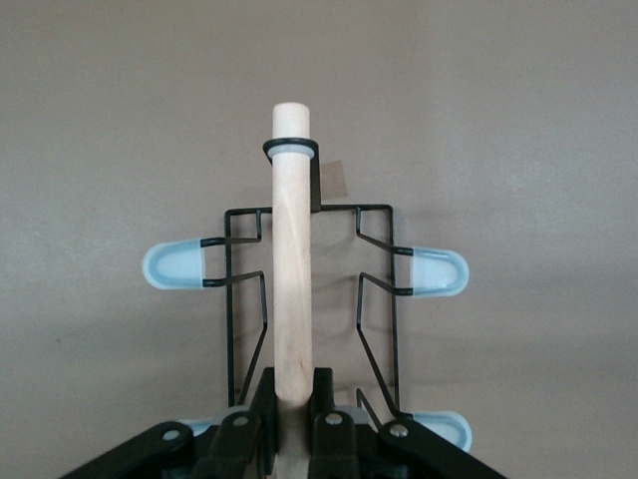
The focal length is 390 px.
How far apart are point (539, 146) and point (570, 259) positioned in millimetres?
95

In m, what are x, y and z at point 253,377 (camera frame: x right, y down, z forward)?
(-0.054, 0.106, 0.304)

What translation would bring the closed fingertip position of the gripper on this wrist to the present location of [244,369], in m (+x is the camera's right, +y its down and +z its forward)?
(-0.051, 0.037, 0.140)

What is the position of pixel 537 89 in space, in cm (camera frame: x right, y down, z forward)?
(17.7, -12.7, 31.4)

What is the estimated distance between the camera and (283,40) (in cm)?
31.8

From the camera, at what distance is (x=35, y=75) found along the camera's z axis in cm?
31.9

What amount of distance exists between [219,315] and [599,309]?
0.990 feet

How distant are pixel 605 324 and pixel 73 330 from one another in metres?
0.424

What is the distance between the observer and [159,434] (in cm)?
10.9

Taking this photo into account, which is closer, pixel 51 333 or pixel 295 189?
pixel 295 189

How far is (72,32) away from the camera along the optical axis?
12.60 inches

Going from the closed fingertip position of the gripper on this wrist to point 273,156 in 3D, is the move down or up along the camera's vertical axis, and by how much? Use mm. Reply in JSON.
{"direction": "up", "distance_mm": 92}

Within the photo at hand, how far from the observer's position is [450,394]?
0.990 feet

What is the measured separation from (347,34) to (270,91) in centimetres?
7.9

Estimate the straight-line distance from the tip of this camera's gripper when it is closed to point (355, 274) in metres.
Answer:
0.153

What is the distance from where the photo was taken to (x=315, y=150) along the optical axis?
0.132 meters

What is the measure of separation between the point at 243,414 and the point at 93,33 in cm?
34.6

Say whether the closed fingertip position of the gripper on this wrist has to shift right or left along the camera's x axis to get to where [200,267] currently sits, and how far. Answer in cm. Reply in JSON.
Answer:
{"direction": "left", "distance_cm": 4.0}

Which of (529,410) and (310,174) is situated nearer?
(310,174)

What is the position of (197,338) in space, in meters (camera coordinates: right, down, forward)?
(-0.099, 0.075, 0.306)

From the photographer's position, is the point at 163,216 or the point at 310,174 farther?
the point at 163,216

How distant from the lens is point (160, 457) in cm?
10.1

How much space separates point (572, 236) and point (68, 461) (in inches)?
17.26

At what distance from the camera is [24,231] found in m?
0.312

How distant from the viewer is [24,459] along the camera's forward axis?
30.2 centimetres
